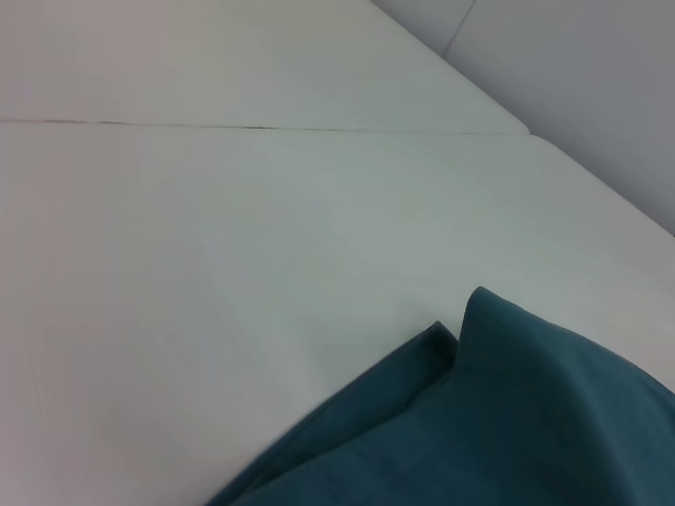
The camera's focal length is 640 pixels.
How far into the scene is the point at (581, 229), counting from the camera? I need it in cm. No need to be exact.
Its depth is about 60 cm.
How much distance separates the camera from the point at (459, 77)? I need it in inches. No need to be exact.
33 in from the camera.
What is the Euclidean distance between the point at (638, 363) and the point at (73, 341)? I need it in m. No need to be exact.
My estimate is 0.36 m.
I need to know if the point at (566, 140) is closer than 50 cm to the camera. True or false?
false
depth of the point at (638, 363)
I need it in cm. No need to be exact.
That's 44 cm.
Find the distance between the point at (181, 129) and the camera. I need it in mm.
The point at (181, 129) sits about 406 mm away.
